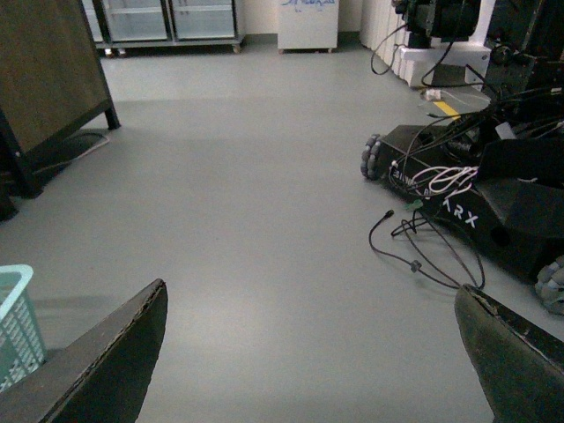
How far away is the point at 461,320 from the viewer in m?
0.097

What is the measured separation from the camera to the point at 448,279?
2.583ft

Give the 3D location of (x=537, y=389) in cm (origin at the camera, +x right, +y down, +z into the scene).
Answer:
(5.3, 3.6, 7.2)

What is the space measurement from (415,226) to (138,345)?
0.951 metres

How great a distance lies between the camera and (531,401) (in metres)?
0.074

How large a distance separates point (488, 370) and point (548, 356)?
1.9 centimetres

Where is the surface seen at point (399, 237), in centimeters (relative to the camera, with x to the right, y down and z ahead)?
(31.1, 5.8, 93.1)

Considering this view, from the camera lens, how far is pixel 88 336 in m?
0.074

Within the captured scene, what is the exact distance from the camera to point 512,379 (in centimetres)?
7.9

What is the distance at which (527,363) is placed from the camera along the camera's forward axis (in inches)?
2.92

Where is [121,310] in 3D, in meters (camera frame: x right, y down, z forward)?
(-0.038, 0.023, 0.083)

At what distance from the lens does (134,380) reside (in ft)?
0.267

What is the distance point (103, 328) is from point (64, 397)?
0.059 ft

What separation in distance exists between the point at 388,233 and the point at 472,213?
0.214m

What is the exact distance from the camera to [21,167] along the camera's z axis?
3.682 feet

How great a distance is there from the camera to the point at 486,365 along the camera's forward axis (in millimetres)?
87
